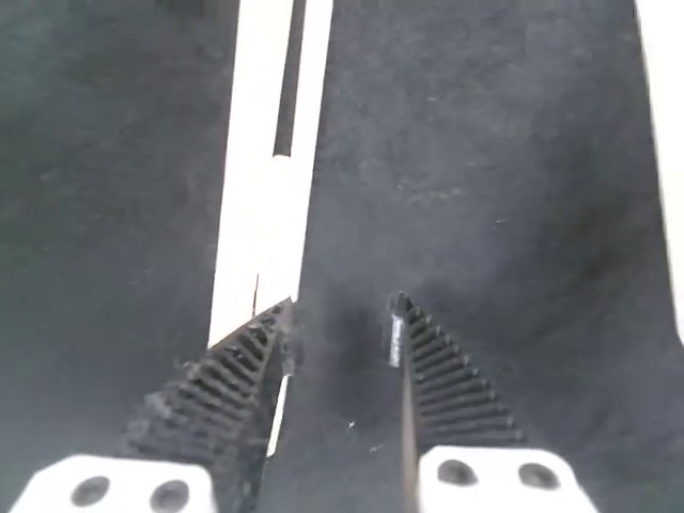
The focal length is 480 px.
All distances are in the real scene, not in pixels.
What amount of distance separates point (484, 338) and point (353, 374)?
0.044m

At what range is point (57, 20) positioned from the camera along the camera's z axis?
4.69 inches

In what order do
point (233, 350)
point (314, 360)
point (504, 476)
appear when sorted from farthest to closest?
point (314, 360) → point (233, 350) → point (504, 476)

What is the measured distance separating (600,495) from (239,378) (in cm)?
15.6

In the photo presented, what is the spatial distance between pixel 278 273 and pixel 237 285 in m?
0.013

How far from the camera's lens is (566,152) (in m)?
0.133

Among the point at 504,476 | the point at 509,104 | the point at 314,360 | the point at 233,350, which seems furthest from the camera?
the point at 314,360

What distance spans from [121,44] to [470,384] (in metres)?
0.115

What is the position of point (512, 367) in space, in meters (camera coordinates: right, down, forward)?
(0.058, 0.038, 0.159)

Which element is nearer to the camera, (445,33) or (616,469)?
(445,33)

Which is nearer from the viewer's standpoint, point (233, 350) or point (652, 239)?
point (233, 350)

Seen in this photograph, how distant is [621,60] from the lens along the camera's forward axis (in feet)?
0.405

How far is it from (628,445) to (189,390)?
0.159 metres

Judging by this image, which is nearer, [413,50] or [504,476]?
[504,476]

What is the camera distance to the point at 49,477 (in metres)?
0.073

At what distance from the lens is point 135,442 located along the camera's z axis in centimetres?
8.3

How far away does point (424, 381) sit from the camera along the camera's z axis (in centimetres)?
9.9

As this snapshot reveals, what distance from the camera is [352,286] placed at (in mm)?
147

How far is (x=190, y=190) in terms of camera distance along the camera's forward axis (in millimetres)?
135

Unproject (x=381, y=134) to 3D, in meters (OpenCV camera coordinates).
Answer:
(0.012, -0.031, 0.131)

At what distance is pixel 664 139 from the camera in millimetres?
129

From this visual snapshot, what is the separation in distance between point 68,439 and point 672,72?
8.18 inches

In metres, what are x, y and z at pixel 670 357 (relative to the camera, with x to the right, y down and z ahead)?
(0.110, 0.035, 0.159)
